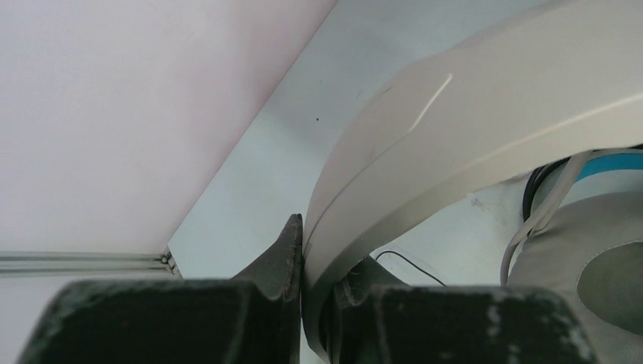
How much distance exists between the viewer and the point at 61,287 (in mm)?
587

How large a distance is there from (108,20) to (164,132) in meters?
0.196

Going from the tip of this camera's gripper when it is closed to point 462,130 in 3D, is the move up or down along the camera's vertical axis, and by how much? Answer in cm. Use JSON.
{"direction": "up", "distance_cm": 2.8}

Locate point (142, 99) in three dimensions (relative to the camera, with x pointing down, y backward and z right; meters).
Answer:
(-0.135, -0.524, -0.295)

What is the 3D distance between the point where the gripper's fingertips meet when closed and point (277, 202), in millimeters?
459

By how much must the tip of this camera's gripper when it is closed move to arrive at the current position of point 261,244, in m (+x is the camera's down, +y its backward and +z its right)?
(0.096, -0.451, -0.113)

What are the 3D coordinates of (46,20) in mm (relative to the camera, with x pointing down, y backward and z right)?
(-199, -397, -341)

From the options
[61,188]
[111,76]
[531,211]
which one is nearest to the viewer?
[531,211]

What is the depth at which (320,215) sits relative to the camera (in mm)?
90

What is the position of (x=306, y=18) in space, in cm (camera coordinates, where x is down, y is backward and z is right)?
(-31.0, -61.3, -3.3)

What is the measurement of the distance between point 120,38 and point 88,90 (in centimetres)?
9.1

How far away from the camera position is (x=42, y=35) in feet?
1.322

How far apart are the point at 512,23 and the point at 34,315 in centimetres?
72.7

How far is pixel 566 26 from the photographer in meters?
0.063

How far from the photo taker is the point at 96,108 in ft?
1.611

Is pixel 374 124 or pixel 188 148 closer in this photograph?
pixel 374 124

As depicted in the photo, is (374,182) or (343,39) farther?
(343,39)

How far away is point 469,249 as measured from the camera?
41.6 centimetres

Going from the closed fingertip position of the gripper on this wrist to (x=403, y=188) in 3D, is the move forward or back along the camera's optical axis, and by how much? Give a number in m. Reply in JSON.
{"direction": "back", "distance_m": 0.082}

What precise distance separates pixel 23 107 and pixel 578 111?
1.956ft

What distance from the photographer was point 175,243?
0.734m

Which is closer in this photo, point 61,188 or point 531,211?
point 531,211

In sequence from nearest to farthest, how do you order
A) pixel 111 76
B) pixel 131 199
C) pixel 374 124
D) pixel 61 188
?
pixel 374 124
pixel 111 76
pixel 61 188
pixel 131 199

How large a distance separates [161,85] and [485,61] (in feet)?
1.850

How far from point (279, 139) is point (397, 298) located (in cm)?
61.1

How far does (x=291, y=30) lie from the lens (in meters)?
0.609

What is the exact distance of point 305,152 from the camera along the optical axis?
0.590 meters
